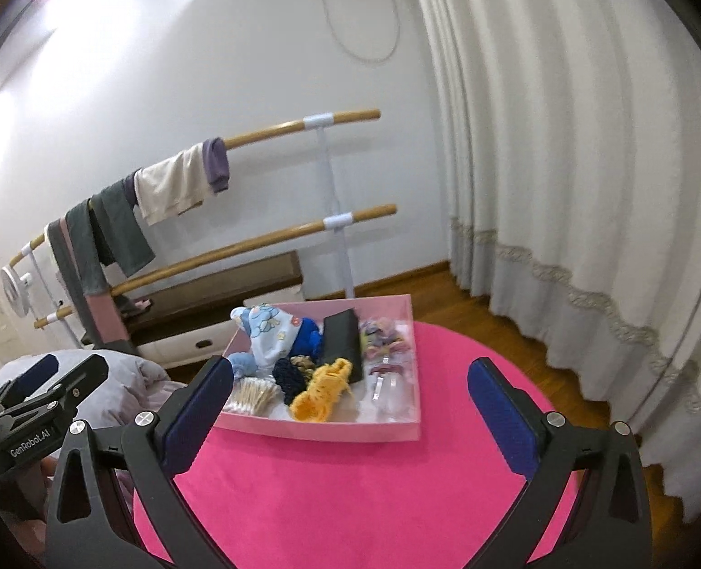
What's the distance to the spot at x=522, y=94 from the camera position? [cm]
79.7 cm
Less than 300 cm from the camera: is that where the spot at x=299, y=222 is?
yes
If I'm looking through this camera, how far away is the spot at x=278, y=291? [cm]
134.4 cm
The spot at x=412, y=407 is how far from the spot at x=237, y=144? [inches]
47.0 in
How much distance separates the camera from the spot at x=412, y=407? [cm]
30.3 cm
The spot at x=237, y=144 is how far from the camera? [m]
1.038 m
